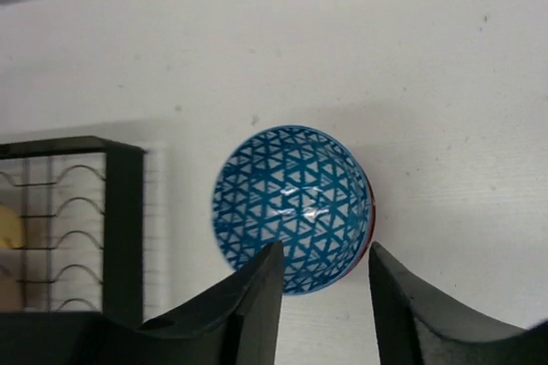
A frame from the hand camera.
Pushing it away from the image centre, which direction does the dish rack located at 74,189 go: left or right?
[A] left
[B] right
A
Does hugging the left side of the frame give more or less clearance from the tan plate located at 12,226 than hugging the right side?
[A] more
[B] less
B
